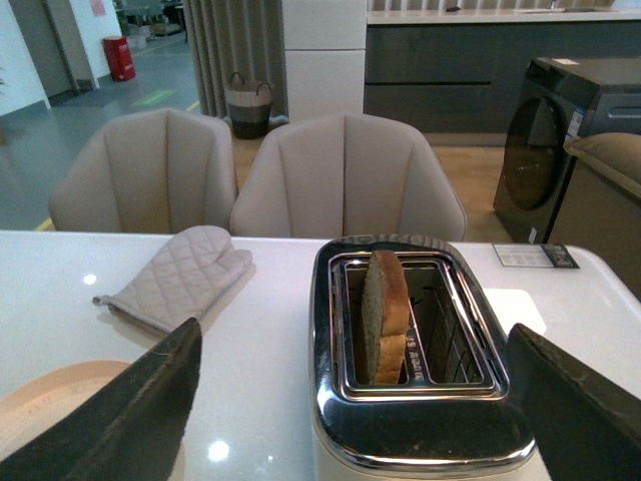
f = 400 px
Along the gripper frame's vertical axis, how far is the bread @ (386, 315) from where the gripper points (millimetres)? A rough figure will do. 119 millimeters down
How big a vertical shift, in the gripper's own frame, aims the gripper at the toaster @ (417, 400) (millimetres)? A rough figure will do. 152 millimeters down
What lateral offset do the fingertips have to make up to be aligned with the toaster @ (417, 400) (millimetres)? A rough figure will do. 56 millimeters right
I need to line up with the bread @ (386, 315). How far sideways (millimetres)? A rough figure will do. 39 millimeters right
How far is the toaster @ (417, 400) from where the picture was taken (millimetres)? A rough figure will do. 264 millimeters
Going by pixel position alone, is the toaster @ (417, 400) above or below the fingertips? below
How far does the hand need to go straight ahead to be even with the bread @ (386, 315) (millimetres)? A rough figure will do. 149 millimeters
